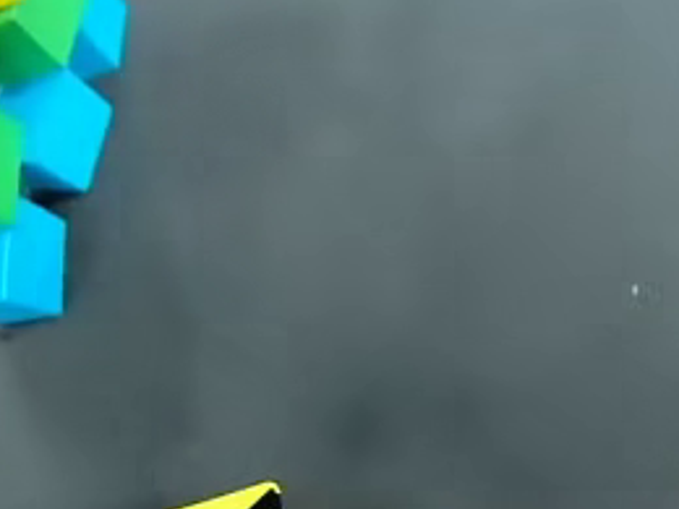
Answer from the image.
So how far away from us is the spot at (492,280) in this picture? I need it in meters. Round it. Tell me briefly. The distance between the lens and the spot at (492,280) is 0.14 m.
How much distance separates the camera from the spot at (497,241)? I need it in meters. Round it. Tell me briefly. In camera coordinates, the spot at (497,241) has a depth of 0.14 m.
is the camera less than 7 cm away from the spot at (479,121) No
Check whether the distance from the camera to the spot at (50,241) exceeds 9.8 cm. Yes
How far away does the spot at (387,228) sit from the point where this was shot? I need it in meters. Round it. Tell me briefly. Seen from the camera, the spot at (387,228) lies at a depth of 0.15 m.
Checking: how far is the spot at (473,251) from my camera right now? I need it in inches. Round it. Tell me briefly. The spot at (473,251) lies at roughly 6 in from the camera.
